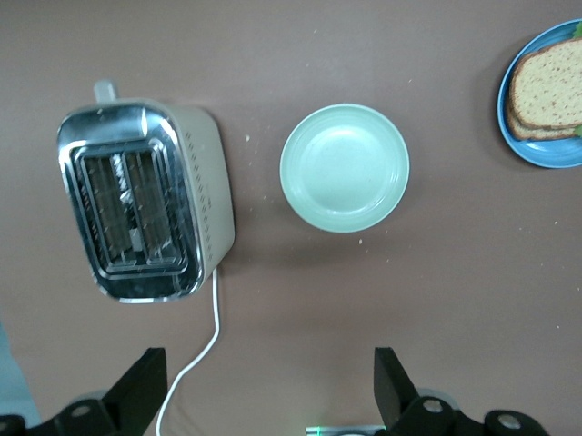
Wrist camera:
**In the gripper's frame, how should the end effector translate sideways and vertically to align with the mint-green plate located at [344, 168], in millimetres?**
right 90, up 112

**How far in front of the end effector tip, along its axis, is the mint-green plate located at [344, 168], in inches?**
16

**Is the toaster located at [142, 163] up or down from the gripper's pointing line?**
up

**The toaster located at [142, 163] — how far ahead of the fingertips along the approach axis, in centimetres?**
28

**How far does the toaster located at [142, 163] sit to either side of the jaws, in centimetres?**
left 18

